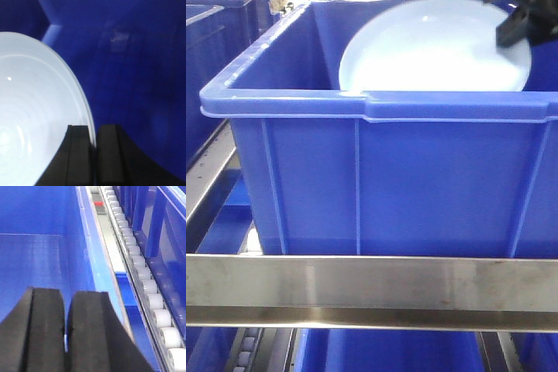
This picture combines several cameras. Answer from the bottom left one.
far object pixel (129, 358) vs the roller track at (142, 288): the roller track at (142, 288)
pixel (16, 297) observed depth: 47 cm
